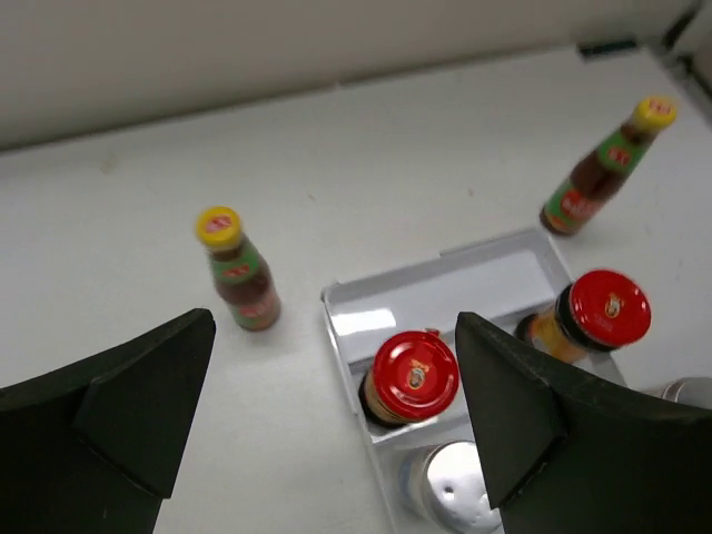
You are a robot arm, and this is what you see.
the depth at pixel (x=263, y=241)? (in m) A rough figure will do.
~0.52 metres.
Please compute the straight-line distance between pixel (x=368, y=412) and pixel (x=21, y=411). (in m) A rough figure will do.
~0.37 metres.
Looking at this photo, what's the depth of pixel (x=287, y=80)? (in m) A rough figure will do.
~0.61 metres.
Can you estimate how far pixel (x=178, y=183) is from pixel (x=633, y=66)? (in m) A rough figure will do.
~0.70 metres.
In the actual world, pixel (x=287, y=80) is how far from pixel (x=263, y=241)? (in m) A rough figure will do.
~0.25 metres.
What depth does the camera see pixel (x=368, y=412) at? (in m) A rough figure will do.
~0.41 metres.
